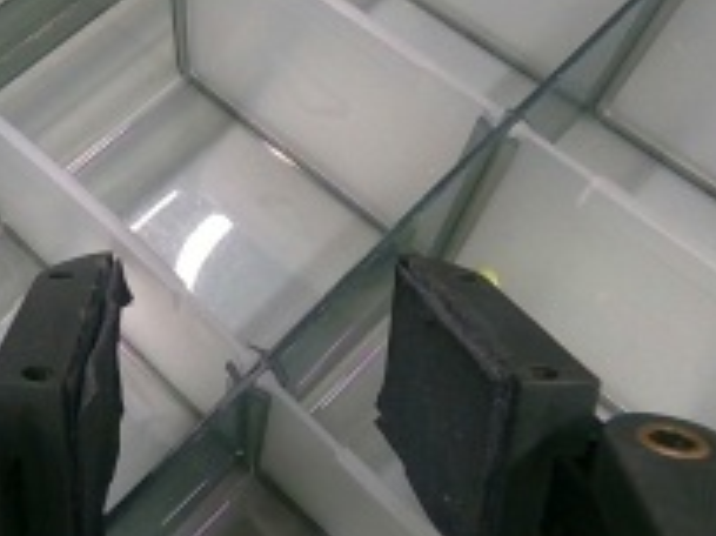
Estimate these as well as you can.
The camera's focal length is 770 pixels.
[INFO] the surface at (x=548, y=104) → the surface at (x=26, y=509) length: 92 mm
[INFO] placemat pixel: not in view
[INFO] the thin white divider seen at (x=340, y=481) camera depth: 85 mm
